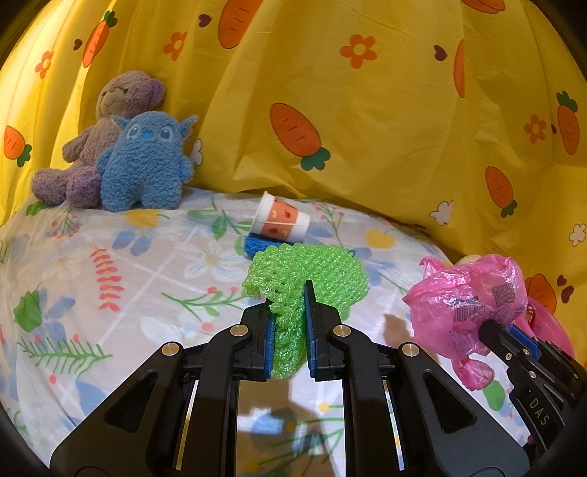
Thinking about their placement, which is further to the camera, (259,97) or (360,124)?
(360,124)

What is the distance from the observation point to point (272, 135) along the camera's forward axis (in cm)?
43.6

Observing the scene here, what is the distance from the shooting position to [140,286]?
0.219 metres

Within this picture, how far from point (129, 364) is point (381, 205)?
1.655 feet

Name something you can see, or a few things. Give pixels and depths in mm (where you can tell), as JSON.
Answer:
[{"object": "green foam net sleeve", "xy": [307, 272]}, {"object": "floral plastic sheet", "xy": [110, 235], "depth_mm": 267}, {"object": "white-and-orange paper cup", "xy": [281, 222], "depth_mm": 335}]

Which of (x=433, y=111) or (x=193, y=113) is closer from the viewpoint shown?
(x=433, y=111)

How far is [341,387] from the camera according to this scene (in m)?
0.175

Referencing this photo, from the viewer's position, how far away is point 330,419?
0.471 feet

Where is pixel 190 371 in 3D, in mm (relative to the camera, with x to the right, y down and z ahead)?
(-35, 47, 61)

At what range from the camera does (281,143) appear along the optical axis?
452 mm

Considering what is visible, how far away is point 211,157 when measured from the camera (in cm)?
39.1

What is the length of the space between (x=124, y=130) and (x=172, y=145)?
0.374ft

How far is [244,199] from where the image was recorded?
0.444 meters

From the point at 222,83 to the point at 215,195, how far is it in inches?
8.79

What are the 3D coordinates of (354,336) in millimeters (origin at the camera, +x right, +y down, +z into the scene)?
(23, 37, 72)

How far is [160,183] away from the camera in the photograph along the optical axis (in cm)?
34.0

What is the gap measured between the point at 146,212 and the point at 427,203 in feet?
1.746

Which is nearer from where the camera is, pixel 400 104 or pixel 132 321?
pixel 132 321
